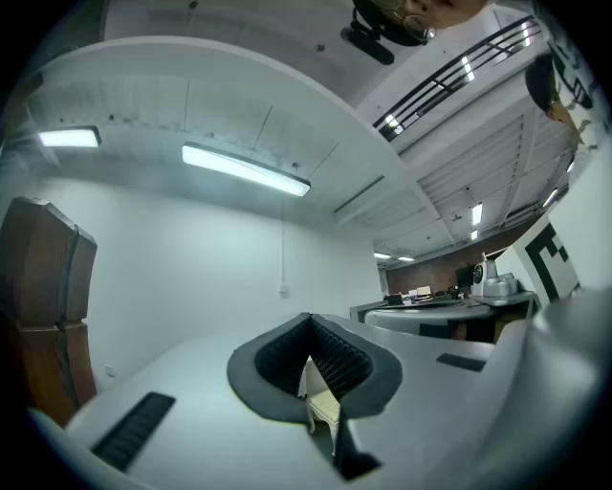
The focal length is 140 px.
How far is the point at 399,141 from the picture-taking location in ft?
4.083

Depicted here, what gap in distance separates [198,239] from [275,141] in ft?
3.962

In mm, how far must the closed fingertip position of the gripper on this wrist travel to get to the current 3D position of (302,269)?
1639

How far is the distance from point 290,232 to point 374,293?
1818 millimetres

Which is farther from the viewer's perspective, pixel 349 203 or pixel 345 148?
pixel 349 203

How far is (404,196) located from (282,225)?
80.02 inches

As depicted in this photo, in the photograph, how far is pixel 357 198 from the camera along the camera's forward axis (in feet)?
6.774

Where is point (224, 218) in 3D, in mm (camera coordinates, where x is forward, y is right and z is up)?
(1405, -897, 271)

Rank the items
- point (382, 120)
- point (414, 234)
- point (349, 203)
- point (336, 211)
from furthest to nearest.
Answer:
point (414, 234), point (336, 211), point (349, 203), point (382, 120)

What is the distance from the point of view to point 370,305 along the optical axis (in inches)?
79.57

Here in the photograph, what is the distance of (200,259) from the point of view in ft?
3.759

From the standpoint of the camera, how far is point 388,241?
3850mm

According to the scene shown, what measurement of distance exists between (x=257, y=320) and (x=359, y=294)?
5.100ft

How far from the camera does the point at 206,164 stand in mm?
939

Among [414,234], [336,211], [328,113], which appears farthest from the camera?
[414,234]

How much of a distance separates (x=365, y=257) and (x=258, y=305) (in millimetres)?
2022

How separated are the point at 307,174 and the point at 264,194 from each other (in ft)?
2.029

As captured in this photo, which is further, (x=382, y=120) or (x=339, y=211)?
(x=339, y=211)

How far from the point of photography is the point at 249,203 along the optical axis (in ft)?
5.348

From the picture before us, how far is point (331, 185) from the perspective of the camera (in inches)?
72.40

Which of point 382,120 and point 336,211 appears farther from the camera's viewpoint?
point 336,211

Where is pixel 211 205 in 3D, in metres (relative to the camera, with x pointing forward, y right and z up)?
(1.366, -1.042, 0.420)

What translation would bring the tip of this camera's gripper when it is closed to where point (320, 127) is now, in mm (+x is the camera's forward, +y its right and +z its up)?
(857, 95, 986)

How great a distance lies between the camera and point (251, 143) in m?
1.177

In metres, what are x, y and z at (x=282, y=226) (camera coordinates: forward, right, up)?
(1.785, -0.319, 0.222)

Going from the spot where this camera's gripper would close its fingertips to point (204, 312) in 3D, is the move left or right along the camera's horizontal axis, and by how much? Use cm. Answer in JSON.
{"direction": "left", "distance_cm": 90.2}

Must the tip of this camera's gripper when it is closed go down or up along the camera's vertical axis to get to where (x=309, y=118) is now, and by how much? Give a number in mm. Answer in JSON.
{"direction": "up", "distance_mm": 1018}
